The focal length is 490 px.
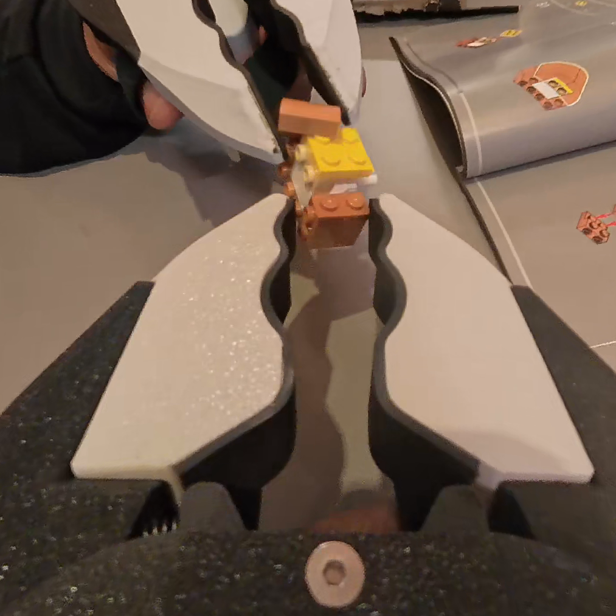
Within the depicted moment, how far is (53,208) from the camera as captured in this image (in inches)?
11.48

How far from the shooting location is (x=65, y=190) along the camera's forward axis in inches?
11.80

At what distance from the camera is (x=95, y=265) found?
25.7cm

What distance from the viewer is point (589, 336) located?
172 millimetres

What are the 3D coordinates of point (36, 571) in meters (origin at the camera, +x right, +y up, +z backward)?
(-0.029, -0.027, -0.060)

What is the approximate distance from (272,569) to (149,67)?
0.14 m

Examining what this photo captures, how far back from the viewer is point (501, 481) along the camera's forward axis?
6.5 cm

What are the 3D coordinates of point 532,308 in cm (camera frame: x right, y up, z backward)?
(4.2, 0.1, -8.8)

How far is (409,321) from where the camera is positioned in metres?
0.09

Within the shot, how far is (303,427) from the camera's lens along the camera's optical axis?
0.18 m

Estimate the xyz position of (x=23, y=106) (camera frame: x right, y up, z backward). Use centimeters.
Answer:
(-17.3, 12.7, -29.4)

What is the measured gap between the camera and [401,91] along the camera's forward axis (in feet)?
0.90

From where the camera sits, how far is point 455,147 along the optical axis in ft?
0.79
